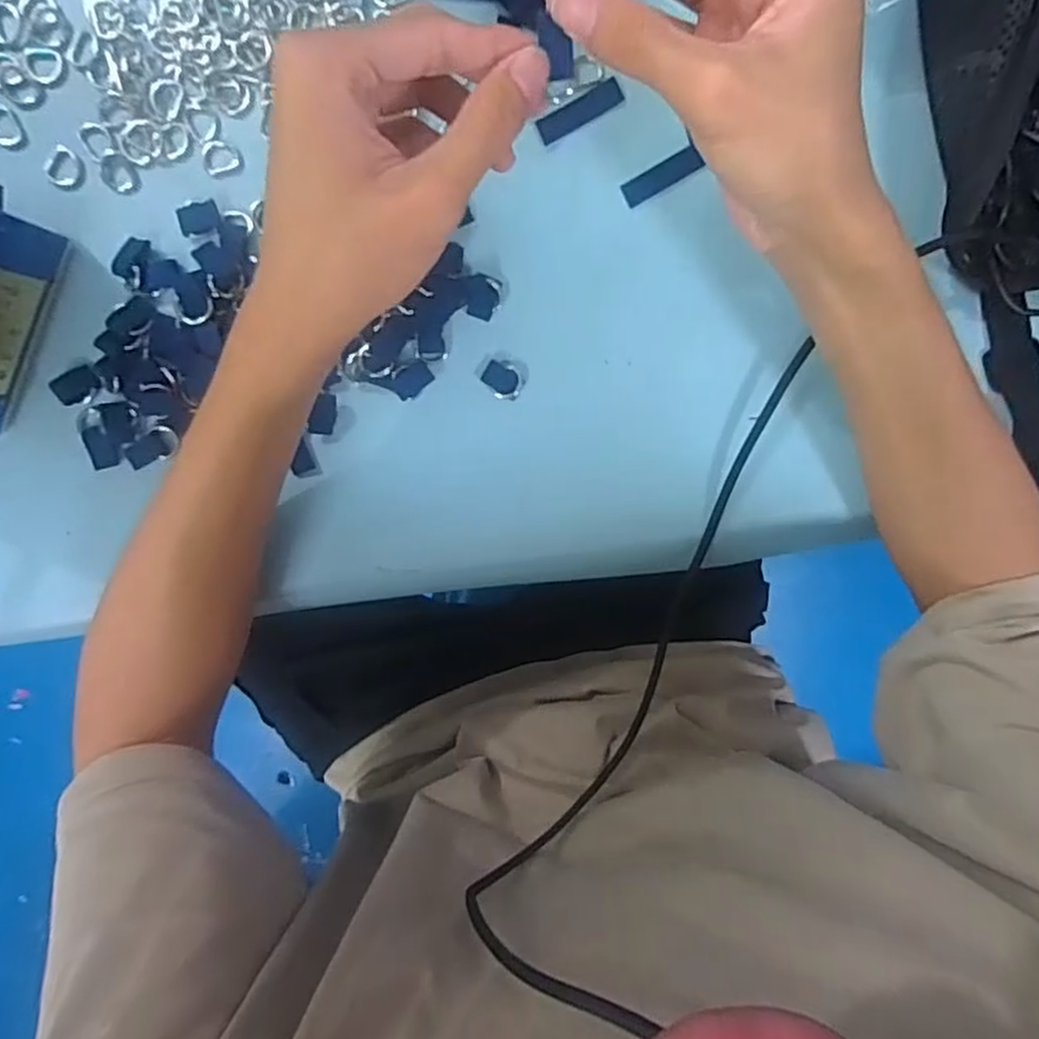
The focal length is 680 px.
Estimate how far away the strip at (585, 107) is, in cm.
34.1
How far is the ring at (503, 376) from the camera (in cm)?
36.4
